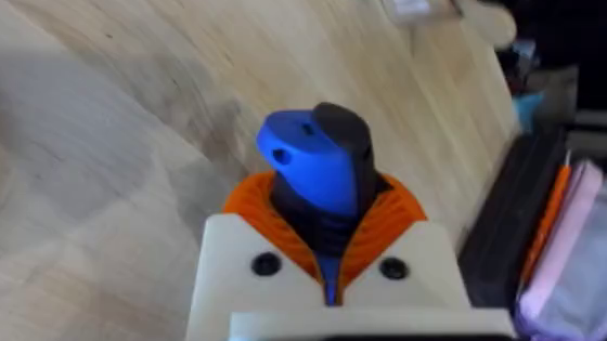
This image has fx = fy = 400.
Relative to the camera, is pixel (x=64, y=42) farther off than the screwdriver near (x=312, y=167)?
Yes.
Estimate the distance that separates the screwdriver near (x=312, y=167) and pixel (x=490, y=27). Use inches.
Approx. 9.0 in.
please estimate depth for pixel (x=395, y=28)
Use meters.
Approx. 0.359 m.
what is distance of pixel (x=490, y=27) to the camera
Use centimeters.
Approx. 29.3 cm.
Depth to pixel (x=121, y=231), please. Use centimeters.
Approx. 23.3 cm.
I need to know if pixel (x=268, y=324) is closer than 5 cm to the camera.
No.
